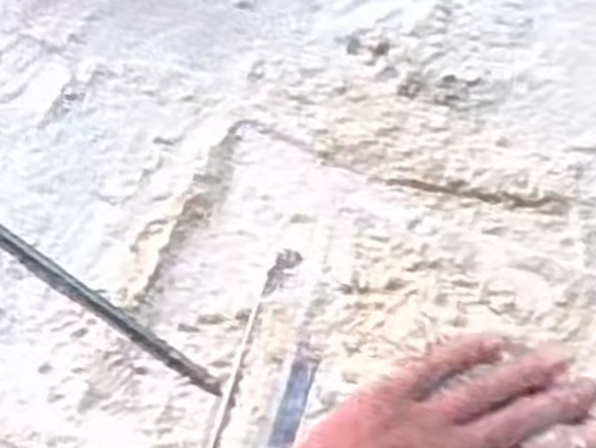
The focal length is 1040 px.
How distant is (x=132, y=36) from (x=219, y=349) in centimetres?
25.5

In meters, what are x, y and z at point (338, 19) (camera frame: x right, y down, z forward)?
(0.029, -0.155, 0.819)

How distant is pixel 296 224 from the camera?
2.445 ft

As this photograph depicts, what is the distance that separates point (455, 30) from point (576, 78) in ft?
0.322

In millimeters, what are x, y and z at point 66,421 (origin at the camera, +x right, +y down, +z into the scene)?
(-150, 128, 655)

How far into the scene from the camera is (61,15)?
784 millimetres

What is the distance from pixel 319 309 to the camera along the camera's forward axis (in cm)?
57.7

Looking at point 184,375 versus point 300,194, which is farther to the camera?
point 300,194

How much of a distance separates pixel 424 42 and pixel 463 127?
0.073 meters

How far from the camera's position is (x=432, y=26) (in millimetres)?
822

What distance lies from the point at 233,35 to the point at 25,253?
238 mm

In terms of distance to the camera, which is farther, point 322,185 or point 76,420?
point 322,185

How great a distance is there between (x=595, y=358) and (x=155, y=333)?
27.7 cm

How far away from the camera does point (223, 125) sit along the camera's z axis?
0.767m

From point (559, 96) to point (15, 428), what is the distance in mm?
473

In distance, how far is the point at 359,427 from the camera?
0.505 m

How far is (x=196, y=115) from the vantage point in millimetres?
768

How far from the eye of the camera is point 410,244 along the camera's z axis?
59.8 cm

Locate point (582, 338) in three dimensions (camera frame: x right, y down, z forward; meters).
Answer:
(0.155, 0.064, 0.591)

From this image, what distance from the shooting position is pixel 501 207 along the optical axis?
76.8 centimetres
